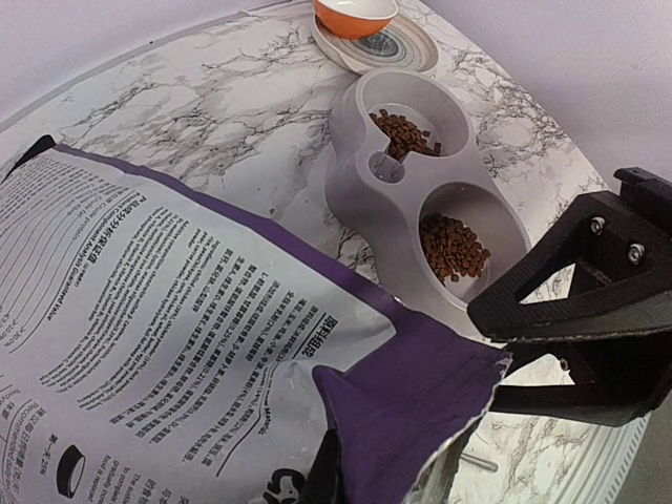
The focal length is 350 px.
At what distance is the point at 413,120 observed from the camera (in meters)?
0.390

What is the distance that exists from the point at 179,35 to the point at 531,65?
0.598 m

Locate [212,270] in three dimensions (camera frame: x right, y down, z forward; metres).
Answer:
(-0.049, 0.004, 0.126)

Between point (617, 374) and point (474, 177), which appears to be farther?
point (474, 177)

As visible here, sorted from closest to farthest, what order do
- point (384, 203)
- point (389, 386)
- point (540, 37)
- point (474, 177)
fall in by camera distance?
1. point (389, 386)
2. point (384, 203)
3. point (474, 177)
4. point (540, 37)

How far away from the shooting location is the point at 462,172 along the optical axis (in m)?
0.322

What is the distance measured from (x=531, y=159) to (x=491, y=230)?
0.198m

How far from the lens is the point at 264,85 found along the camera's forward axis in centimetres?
36.4

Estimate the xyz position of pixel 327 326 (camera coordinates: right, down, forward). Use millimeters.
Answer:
(-6, 25, 129)

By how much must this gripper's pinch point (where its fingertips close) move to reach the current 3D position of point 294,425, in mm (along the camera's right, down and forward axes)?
(-15, -3, 5)

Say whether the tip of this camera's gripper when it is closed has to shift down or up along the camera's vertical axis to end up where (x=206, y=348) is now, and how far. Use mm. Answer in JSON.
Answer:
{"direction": "up", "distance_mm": 21}

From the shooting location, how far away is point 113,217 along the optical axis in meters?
0.127

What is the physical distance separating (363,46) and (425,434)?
476 millimetres

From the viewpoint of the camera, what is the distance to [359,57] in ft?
1.346

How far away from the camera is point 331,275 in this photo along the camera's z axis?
0.443 ft

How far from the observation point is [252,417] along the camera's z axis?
104 millimetres

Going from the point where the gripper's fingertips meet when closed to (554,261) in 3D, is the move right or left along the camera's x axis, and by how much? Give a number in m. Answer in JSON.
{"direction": "right", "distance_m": 0.074}

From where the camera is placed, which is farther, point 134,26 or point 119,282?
point 134,26

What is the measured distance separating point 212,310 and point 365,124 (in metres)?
0.246

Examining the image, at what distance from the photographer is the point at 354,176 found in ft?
0.964

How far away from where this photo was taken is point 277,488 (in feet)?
0.258

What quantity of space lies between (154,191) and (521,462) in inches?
15.00

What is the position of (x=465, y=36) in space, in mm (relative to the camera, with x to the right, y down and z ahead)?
(249, -451, 591)

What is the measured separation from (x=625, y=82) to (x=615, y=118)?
0.069 meters

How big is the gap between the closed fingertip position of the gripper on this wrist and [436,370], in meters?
0.037

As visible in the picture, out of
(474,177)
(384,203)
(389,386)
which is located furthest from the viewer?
(474,177)
